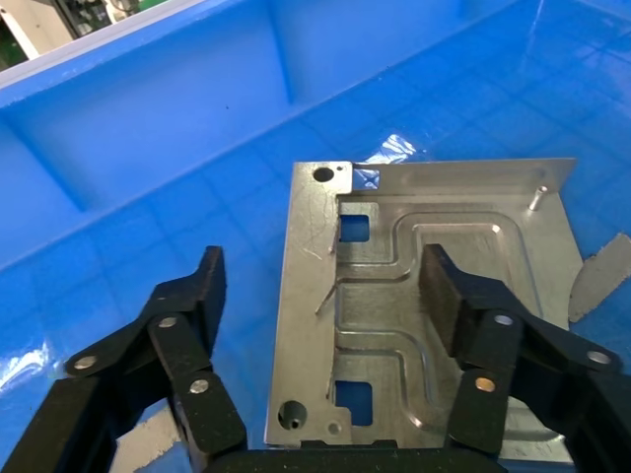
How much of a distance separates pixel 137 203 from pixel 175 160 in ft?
0.10

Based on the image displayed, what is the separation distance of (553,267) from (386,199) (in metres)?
0.07

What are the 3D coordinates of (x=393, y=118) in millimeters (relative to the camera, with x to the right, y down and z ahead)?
(43, -65, 239)

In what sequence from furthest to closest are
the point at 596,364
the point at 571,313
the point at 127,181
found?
1. the point at 127,181
2. the point at 571,313
3. the point at 596,364

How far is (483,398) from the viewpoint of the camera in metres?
0.09

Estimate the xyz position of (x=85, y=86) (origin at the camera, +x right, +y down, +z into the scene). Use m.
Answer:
(-0.095, -0.062, 0.172)

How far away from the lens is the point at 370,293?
0.563 feet

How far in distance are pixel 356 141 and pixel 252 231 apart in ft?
0.25

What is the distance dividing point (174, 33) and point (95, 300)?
124 millimetres

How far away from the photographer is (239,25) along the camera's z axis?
19.1 cm

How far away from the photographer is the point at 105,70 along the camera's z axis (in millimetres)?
172

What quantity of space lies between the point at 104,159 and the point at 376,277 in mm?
138

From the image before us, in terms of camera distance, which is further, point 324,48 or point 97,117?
point 324,48

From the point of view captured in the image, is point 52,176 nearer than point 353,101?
Yes

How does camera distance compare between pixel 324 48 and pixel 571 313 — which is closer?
pixel 571 313

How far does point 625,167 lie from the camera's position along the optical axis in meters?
0.20

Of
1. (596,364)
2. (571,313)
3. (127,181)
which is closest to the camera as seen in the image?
(596,364)

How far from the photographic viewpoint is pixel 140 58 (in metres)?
0.18

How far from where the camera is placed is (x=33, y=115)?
16.8 cm

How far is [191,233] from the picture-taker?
0.21 m

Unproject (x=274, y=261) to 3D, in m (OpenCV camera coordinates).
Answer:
(-0.019, 0.011, 0.194)

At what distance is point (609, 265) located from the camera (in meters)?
0.18

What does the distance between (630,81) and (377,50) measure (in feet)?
0.44
